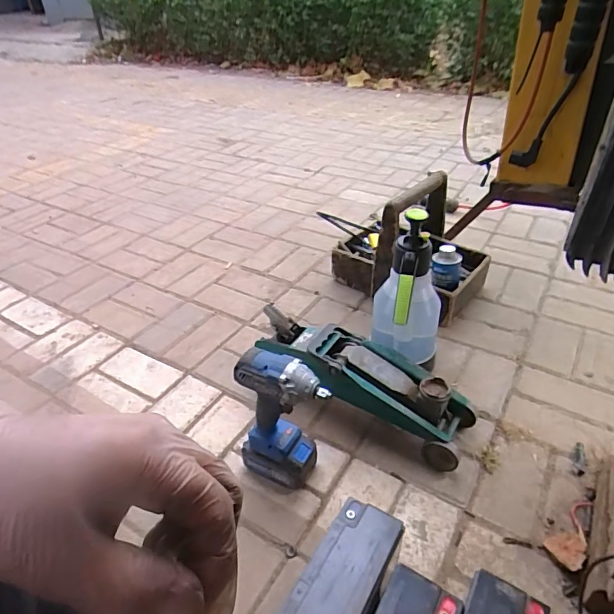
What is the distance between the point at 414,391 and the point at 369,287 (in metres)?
0.429

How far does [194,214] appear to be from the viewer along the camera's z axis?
1.603 metres

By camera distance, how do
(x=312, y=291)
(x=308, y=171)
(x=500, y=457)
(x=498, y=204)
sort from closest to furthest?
(x=500, y=457), (x=312, y=291), (x=498, y=204), (x=308, y=171)

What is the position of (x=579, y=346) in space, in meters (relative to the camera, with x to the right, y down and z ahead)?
(0.614, 0.089, 1.020)

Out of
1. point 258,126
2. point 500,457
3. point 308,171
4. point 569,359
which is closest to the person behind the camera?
point 500,457

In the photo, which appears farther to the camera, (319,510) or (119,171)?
(119,171)

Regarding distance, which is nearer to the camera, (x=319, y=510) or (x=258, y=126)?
(x=319, y=510)

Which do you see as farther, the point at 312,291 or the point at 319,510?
the point at 312,291

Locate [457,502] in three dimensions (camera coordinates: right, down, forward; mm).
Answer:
(240, 312, 720)

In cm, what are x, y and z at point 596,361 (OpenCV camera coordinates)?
(62.0, 11.7, 97.0)

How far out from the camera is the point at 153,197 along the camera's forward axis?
5.609ft

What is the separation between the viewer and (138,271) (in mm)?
1286

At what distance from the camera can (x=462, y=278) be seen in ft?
3.652

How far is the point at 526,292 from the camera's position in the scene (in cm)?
118.8

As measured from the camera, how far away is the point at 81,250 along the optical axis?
1.407 metres

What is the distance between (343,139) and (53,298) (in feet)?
5.356

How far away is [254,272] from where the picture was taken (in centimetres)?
126.1

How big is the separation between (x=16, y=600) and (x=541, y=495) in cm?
72.0

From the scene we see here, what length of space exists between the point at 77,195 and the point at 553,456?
178.0 cm

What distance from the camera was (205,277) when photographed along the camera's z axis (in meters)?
1.269

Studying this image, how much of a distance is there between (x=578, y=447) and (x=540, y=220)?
965 millimetres

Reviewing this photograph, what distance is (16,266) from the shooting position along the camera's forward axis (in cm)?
132.5

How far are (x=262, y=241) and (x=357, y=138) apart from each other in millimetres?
1209
